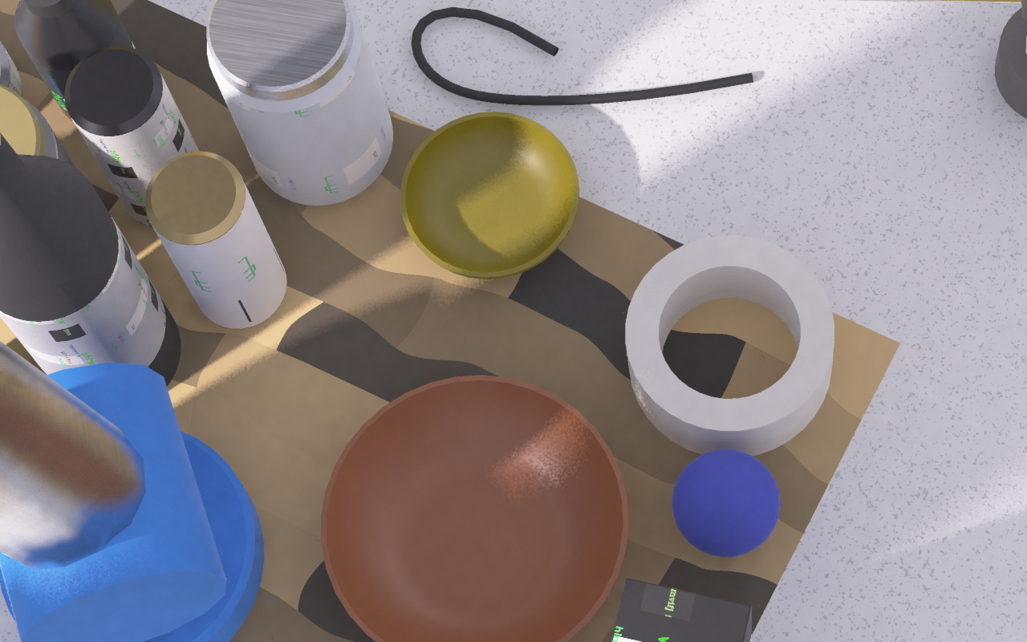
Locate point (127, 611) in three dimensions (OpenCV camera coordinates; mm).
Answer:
(-194, 146, 1252)

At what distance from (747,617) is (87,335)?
37.5cm

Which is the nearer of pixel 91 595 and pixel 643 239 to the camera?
pixel 91 595

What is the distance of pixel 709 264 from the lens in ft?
4.43

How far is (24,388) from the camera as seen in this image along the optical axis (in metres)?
1.10

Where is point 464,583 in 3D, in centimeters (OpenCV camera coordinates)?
(-2.6, 14.2, 134.5)

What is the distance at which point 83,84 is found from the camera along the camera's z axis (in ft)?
4.35

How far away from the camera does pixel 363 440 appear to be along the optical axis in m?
1.35

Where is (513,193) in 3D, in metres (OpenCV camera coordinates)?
(0.000, -0.073, 1.423)

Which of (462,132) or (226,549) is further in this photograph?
(462,132)

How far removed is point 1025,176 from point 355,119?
0.38 metres

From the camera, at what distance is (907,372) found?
4.492 ft

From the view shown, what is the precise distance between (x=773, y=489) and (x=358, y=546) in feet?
0.74

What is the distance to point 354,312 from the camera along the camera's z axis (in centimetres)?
141.0

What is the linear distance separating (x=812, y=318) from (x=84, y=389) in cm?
38.6

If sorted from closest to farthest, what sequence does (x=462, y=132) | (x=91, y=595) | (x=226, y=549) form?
(x=91, y=595), (x=226, y=549), (x=462, y=132)

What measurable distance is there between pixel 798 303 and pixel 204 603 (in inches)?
13.88

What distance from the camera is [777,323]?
4.546 ft

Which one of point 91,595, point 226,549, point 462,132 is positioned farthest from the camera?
point 462,132

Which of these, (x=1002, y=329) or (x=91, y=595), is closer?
(x=91, y=595)

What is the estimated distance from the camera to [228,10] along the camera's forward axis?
51.75 inches

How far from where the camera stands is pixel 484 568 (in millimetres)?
1347

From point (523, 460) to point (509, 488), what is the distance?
0.02m
